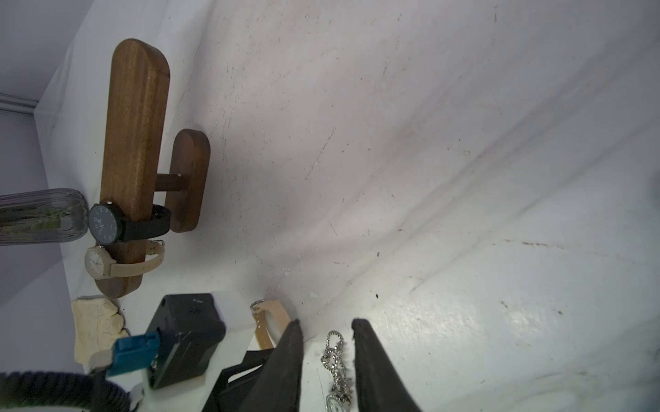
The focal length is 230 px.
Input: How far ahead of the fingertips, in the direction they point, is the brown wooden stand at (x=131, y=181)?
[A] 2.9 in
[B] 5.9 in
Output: B
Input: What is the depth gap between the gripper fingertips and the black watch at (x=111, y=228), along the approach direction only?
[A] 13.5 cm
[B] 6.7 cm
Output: A
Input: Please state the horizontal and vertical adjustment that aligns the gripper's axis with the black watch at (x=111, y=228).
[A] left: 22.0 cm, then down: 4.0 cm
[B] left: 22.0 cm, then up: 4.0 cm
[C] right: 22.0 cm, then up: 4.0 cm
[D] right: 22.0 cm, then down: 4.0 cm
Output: A
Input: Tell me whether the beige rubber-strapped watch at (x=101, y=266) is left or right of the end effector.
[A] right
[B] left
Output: B
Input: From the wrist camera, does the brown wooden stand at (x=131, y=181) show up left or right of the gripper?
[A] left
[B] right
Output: A
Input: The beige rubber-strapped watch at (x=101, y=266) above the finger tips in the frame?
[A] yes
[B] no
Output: A
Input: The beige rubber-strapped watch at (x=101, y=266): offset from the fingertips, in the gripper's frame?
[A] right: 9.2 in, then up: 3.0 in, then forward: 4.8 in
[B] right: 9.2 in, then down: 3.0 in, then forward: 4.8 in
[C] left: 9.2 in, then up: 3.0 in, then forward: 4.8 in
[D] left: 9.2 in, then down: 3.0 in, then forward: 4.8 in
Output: D
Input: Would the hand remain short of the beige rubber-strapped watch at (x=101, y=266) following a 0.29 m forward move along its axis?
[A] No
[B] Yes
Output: A
